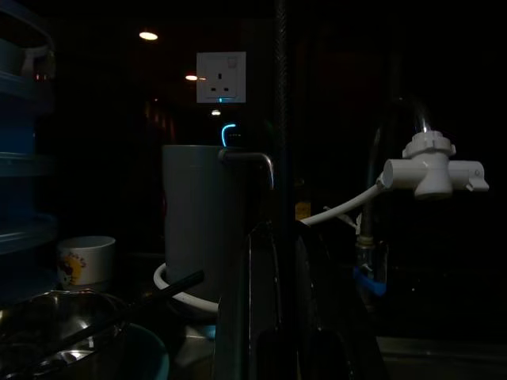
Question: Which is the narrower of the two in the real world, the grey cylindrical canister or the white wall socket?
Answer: The white wall socket

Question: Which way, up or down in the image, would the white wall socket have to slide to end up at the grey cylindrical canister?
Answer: Down

